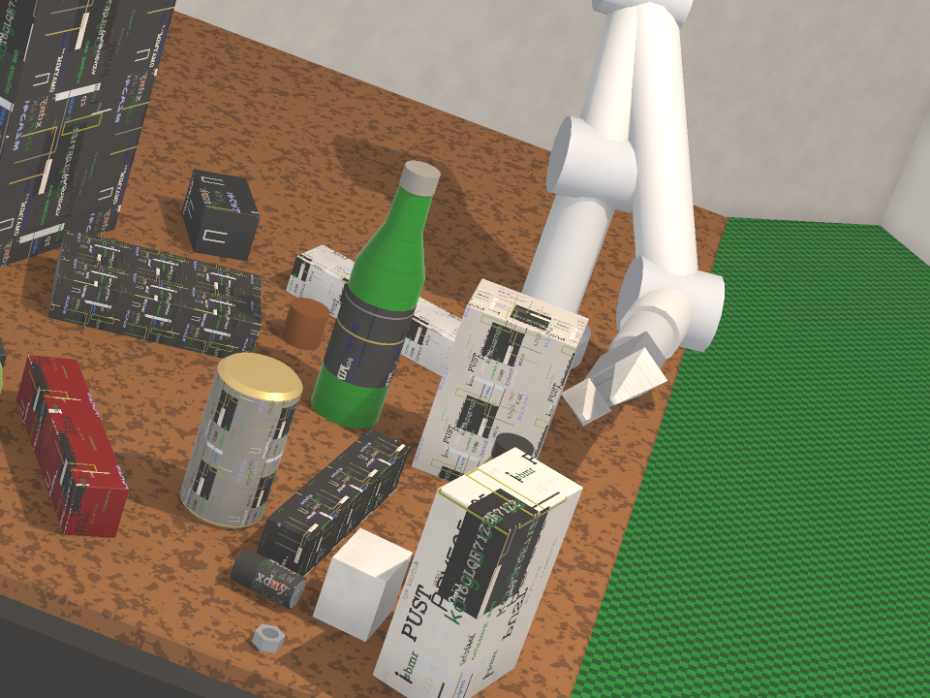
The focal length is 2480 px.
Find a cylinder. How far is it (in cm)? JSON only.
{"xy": [305, 324], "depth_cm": 217.7}
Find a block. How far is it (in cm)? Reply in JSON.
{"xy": [362, 585], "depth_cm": 179.7}
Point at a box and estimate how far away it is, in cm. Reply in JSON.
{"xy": [333, 502], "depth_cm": 188.7}
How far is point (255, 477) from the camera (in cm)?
187.1
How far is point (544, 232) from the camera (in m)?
2.277
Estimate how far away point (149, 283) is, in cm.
212.0
